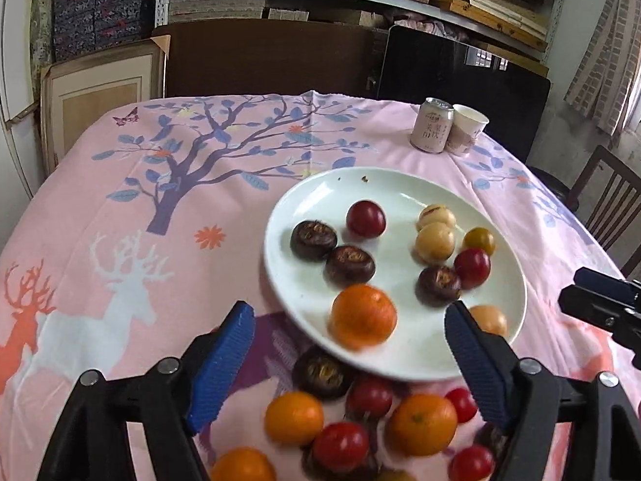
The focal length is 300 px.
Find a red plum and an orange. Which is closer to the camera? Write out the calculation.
Red plum: pixel (366, 218), depth ≈ 28.5 cm
Orange: pixel (363, 316), depth ≈ 19.4 cm
Depths: 19.4 < 28.5
Closer: orange
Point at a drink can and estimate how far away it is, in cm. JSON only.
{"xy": [432, 124], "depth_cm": 48.7}
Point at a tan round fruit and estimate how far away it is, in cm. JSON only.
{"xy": [434, 241], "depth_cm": 28.2}
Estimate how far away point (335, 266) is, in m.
0.25
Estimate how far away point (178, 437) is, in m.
0.05
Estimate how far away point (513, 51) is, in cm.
123.7
